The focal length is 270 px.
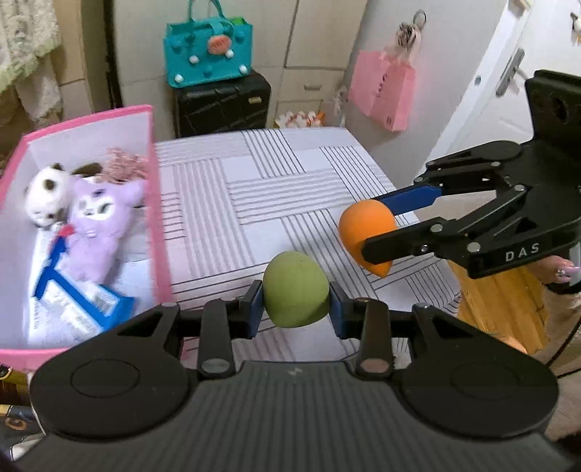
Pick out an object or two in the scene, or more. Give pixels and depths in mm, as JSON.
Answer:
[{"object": "striped table", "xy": [276, 189], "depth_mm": 379}]

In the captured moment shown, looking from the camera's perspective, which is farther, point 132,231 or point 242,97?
point 242,97

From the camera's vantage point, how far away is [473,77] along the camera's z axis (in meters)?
0.602

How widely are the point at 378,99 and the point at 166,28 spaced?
0.816 meters

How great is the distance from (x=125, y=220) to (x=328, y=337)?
0.230 meters

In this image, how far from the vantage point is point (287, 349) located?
0.818 ft

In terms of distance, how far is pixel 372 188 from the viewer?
0.424m

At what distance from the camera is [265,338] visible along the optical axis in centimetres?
25.2

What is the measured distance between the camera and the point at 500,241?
0.100m

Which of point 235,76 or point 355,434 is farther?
point 235,76

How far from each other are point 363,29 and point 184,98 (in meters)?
0.853

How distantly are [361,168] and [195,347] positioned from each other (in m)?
0.374

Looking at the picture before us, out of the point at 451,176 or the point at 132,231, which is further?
the point at 132,231

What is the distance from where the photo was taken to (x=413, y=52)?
2.497ft

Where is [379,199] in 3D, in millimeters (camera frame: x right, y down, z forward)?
(62, -19, 189)

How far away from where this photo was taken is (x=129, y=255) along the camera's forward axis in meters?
0.264

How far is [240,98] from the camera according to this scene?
83.9 centimetres

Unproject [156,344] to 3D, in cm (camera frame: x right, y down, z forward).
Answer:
(-3.8, 3.3, 6.3)
